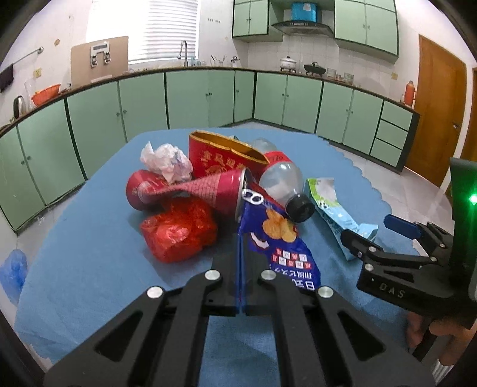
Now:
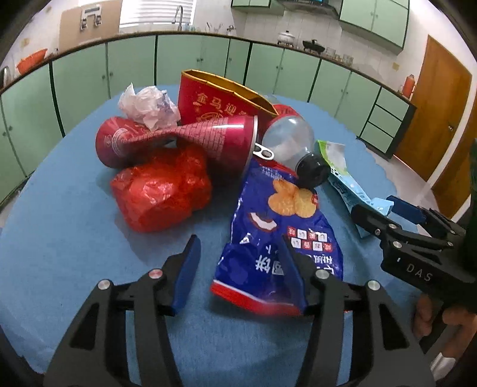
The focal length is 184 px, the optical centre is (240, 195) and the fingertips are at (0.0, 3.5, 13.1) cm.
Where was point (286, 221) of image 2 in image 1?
[275, 243]
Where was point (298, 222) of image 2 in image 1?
[283, 245]
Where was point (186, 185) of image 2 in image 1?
[197, 229]
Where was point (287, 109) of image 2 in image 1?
[278, 156]
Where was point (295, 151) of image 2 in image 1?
[286, 192]
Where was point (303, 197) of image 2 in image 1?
[286, 226]
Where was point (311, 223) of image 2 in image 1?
[294, 246]
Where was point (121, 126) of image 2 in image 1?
[144, 179]
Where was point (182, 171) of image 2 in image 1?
[193, 218]
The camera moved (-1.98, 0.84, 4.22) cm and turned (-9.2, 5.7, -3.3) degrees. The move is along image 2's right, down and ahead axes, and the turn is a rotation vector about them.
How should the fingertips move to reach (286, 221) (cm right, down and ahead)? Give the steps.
Same point in image 1: (275, 243)
Lens distortion: small
Without the rotation = (275, 243) rotated by (9.2, -5.7, 3.3) degrees = (254, 213)
Parallax in x = 254 − 286 = -32 px
Pixels from centre = 254 − 240 = 14 px
Depth = (focal length × move right − pixels from centre × move ahead) / parallax = (184 × (-1.98) − 14 × 4.22) / (-32) = (-364.32 − 59.08) / (-32) = -423.4 / (-32) = 13.2 cm
Right of the camera ≈ 3.4 cm
Down from the camera ≈ 2.0 cm
Offset = (right, down, depth) − fingertips = (3.4, 2.0, 13.2) − (0.0, 3.5, 13.1) = (3.4, -1.5, 0.1) cm
Between the fingers? maybe
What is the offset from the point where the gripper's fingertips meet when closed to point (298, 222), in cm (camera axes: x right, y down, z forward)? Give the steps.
Same point in image 1: (283, 245)
Lens distortion: small
Without the rotation = (283, 245) rotated by (9.2, -5.7, 3.3) degrees = (261, 216)
Parallax in x = 261 − 298 = -37 px
Pixels from centre = 261 − 240 = 21 px
Depth = (focal length × move right − pixels from centre × move ahead) / parallax = (184 × (-1.98) − 21 × 4.22) / (-37) = (-364.32 − 88.62) / (-37) = -452.94 / (-37) = 12.2 cm
Right of the camera ≈ 4.0 cm
Down from the camera ≈ 1.9 cm
Offset = (right, down, depth) − fingertips = (4.0, 1.9, 12.2) − (0.0, 3.5, 13.1) = (4.0, -1.6, -0.9) cm
Between the fingers? maybe
